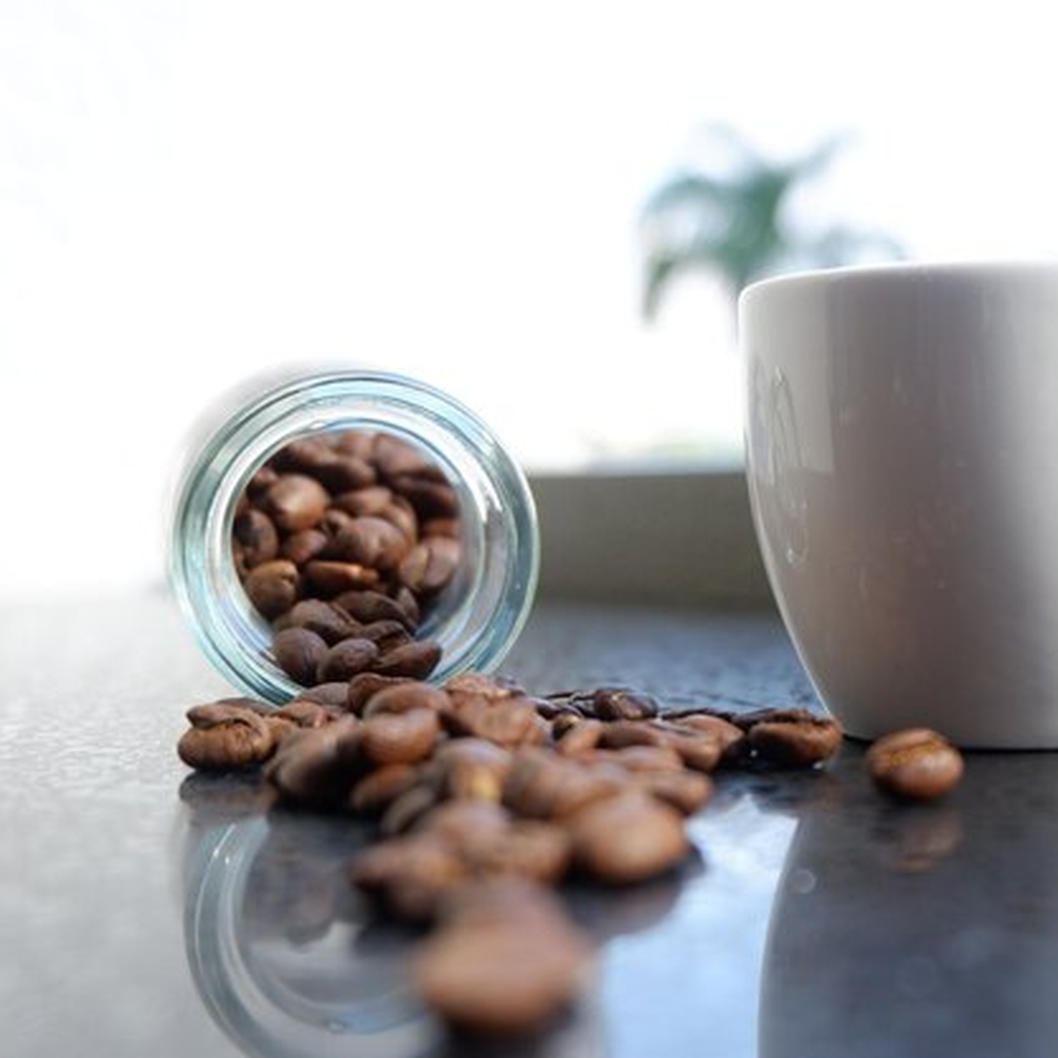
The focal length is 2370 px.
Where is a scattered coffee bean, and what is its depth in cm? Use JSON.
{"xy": [627, 838], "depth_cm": 20.4}
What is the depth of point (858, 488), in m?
0.253
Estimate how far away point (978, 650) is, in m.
0.251
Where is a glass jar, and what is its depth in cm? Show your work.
Location: (353, 409)
Edge pixels: (173, 511), (536, 526)
Size in the image = sqrt((536 - 173)**2 + (526 - 511)**2) = 363 px
Real size ~ 4.7 cm
Depth = focal length * real size / size in the image = 2370 * 4.7 / 363 = 30.7 cm
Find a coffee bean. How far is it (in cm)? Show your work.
Location: (503, 962)
Edge pixels: (417, 990), (587, 940)
Size in the image = sqrt((587 - 417)**2 + (990 - 940)**2) = 177 px
Real size ~ 1.3 cm
Depth = focal length * real size / size in the image = 2370 * 1.3 / 177 = 17.4 cm
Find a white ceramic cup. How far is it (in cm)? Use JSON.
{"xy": [1041, 488], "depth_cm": 24.7}
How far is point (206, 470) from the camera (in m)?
0.301
